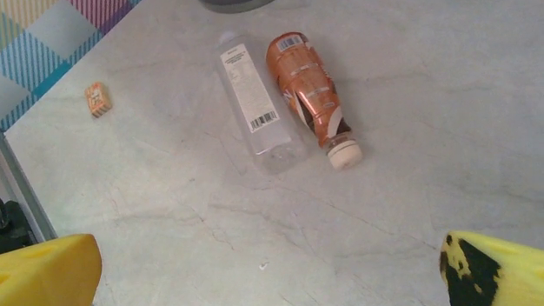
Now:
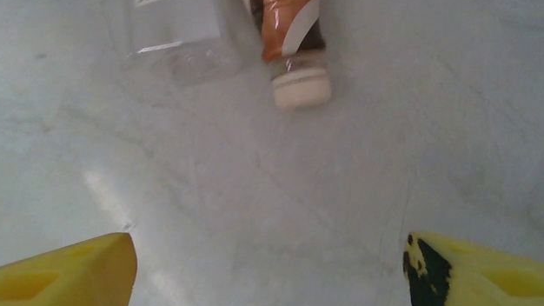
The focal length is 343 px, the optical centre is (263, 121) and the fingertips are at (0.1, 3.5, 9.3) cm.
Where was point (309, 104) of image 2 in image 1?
[351, 161]
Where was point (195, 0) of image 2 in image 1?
[279, 123]
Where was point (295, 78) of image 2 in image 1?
[339, 149]
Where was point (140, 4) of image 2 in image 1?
[253, 131]
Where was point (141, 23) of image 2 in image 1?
[255, 140]
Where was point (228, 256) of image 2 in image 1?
[330, 267]
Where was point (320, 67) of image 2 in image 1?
[351, 140]
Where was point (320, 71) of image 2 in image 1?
[352, 142]
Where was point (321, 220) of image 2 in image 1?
[380, 228]
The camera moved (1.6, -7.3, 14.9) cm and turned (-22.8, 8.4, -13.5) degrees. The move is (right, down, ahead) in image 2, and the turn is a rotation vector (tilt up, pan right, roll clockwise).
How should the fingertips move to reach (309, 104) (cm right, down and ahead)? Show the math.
Same point in image 1: (351, 161)
Lens distortion: small
Without the rotation = (351, 161) rotated by (22.8, -8.4, 13.5) degrees = (305, 37)
Shift in y = 37 − 104 = -67 px
Pixels from centre = 37 − 121 = -84 px
Depth = (focal length × move down − pixels from centre × move ahead) / shift = (343 × (-7.3) − (-84) × 14.9) / (-67) = (-2503.9 − (-1251.6)) / (-67) = -1252.3 / (-67) = 18.7 cm
Right of the camera = (x − centre x) × depth / focal length = (309 − 263) × 18.7 / 343 = 2.5 cm
Down from the camera = (y − centre y) × depth / focal length = (104 − 121) × 18.7 / 343 = -0.9 cm
From the fingertips = (right, down, depth) − fingertips = (2.5, -0.9, 18.7) − (0.1, 3.5, 9.3) = (2.4, -4.4, 9.4) cm
Is that point where the fingertips would close? no
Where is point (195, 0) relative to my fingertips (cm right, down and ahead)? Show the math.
Same point in image 1: (279, 123)
Lens distortion: small
Without the rotation = (279, 123) rotated by (22.8, -8.4, 13.5) degrees = (244, -22)
Shift in x = 244 − 195 = 49 px
Pixels from centre = 244 − 263 = -19 px
Depth = (focal length × move right − pixels from centre × move ahead) / shift = (343 × 1.6 − (-19) × 14.9) / 49 = (548.8 − (-283.1)) / 49 = 831.9 / 49 = 17.0 cm
Right of the camera = (x − centre x) × depth / focal length = (195 − 263) × 17.0 / 343 = -3.4 cm
Down from the camera = (y − centre y) × depth / focal length = (0 − 121) × 17.0 / 343 = -6.0 cm
From the fingertips = (right, down, depth) − fingertips = (-3.4, -6.0, 17.0) − (0.1, 3.5, 9.3) = (-3.5, -9.5, 7.7) cm
Is that point where the fingertips would close? no
